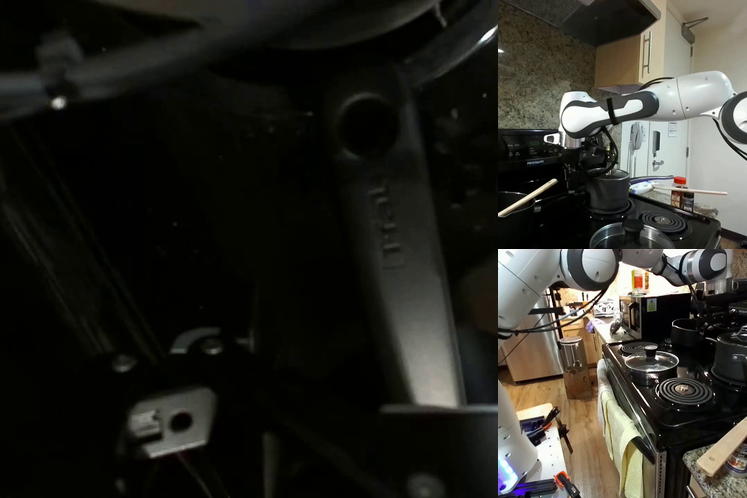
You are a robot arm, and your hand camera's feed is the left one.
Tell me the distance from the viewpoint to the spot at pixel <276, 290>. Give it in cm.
25.2 cm
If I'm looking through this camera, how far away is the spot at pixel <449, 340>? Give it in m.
0.158 m
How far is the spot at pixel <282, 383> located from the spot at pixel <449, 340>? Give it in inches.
3.4 in
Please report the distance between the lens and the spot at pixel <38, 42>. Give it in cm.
23.1 cm
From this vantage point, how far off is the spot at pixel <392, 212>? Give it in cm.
14.9 cm
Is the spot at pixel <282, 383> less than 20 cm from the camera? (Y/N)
Y
